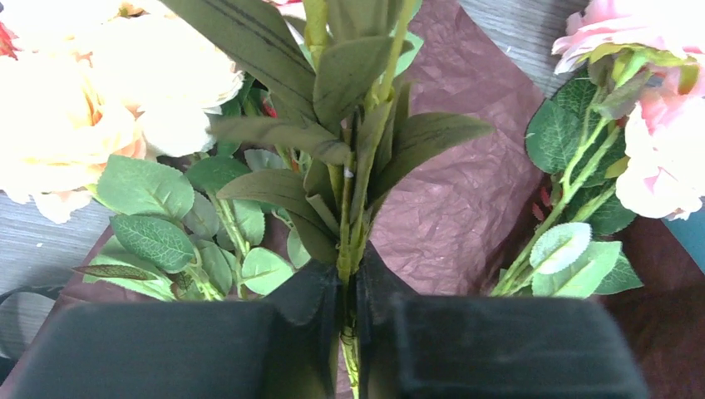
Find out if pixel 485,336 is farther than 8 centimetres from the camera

no

